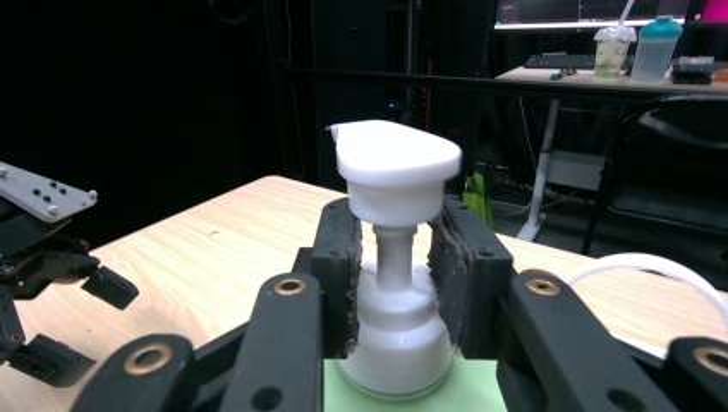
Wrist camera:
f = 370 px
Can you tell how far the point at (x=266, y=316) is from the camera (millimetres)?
Roughly 62 mm.
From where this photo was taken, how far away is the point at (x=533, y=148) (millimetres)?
Roughly 1958 mm.
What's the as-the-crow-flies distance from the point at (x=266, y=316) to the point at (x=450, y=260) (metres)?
Roughly 0.044 m.
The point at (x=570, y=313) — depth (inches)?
Roughly 2.5 in.
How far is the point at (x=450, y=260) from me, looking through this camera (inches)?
Roughly 3.4 in.
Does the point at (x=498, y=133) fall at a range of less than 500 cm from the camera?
Yes.
